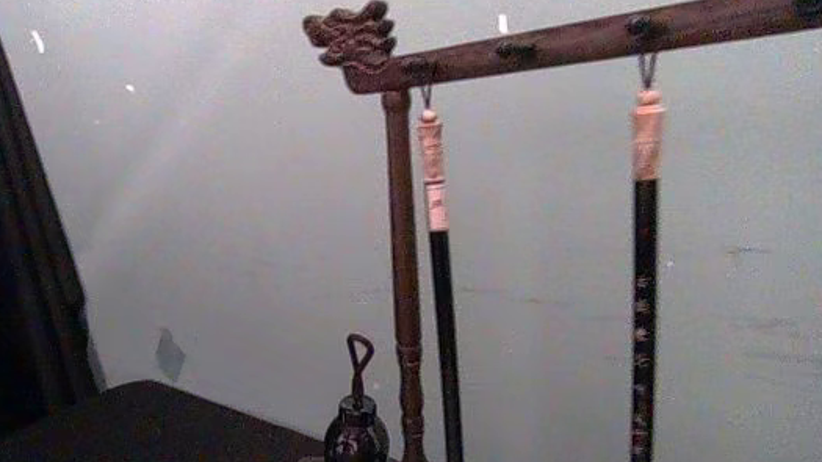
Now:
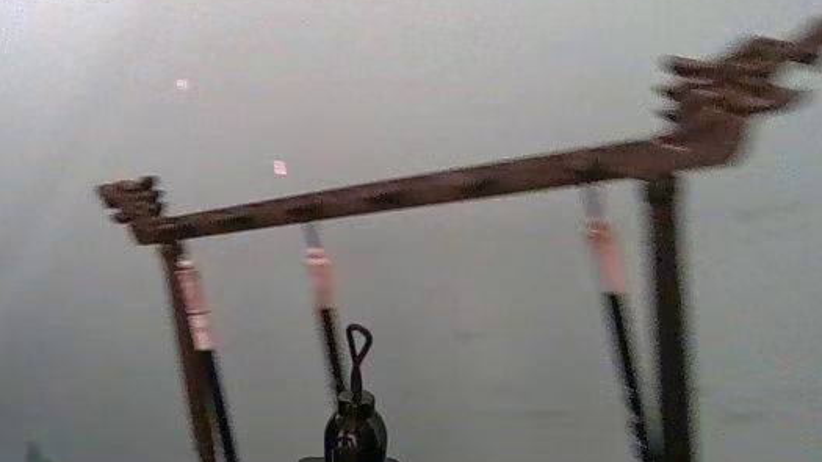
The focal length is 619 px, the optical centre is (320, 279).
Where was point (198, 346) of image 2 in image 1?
[431, 225]
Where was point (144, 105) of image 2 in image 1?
out of view
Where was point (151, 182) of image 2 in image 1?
[379, 8]
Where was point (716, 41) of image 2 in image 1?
out of view
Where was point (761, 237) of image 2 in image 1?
out of view
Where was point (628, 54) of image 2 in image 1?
out of view
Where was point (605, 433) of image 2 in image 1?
out of view
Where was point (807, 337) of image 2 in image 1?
out of view
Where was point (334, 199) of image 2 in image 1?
[700, 13]
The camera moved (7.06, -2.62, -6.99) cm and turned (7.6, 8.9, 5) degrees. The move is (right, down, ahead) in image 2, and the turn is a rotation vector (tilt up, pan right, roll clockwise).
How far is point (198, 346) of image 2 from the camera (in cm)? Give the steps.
Match in image 1: (431, 225)
Lens distortion: small
Without the rotation = (431, 225) rotated by (-7.6, -8.9, -5) degrees = (332, 302)
Parallax in x = 332 − 198 = 134 px
Pixels from centre = 332 − 320 = 12 px
Depth = (focal length × move right − pixels from centre × move ahead) ÷ parallax = (619 × 7.06 − 12 × (-6.99)) ÷ 134 = (4370.14 − (-83.88)) ÷ 134 = 4454.02 ÷ 134 = 33.2 cm
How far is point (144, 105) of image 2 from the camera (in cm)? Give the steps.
Match in image 1: out of view, so can't triangulate
Depth by eye ≈ 53.9 cm
